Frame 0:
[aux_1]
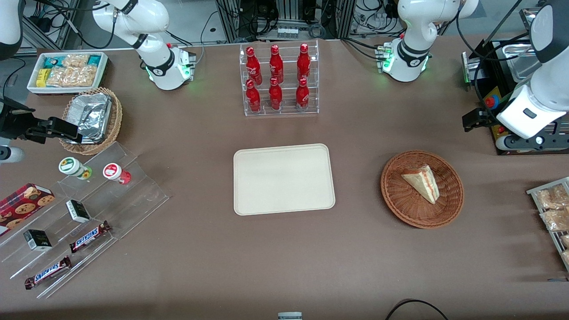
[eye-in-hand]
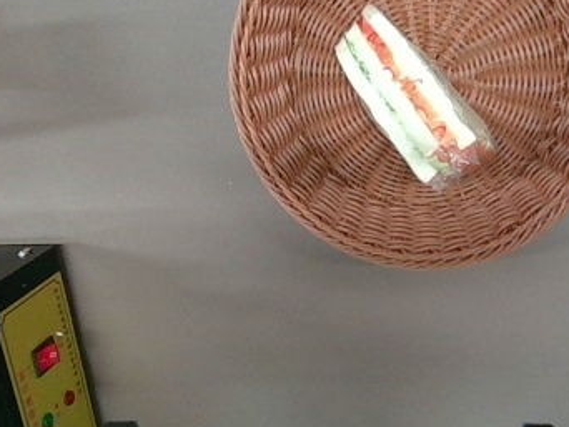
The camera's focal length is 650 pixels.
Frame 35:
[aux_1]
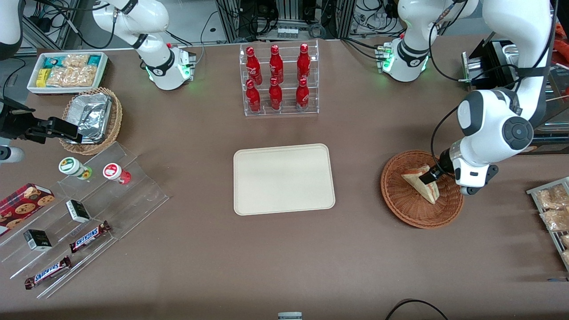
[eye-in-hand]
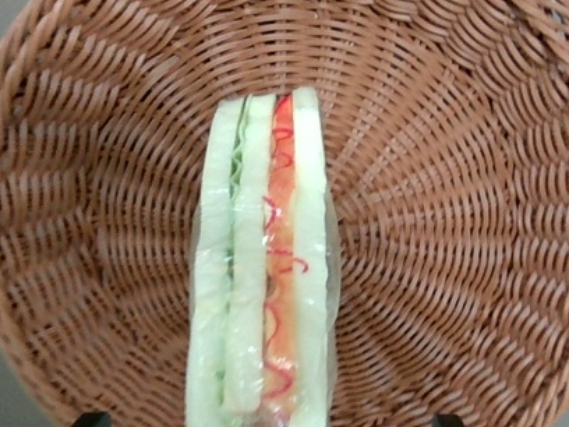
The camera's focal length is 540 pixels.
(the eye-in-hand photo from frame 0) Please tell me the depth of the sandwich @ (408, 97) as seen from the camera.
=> 43.3 centimetres
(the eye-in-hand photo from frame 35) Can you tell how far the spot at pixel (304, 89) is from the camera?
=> 24.3 centimetres
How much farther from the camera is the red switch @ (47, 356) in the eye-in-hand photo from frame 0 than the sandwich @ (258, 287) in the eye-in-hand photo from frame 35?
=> 41.1 centimetres
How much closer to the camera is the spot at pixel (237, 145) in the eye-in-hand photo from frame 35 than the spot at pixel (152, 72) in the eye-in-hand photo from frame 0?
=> 33.6 centimetres
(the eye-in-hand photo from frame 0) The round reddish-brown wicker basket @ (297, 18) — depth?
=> 51.3 centimetres
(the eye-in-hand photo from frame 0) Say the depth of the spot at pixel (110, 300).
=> 64.6 centimetres
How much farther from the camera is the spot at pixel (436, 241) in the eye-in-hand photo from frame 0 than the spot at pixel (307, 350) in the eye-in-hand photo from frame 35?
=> 33.2 centimetres
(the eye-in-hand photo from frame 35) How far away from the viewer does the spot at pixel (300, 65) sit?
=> 26.1 centimetres
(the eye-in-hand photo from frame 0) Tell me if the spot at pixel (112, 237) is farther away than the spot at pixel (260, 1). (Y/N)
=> Y
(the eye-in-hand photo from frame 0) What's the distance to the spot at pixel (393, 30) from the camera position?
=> 45.7 centimetres
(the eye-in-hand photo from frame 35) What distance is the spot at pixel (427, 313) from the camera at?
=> 27.8 centimetres
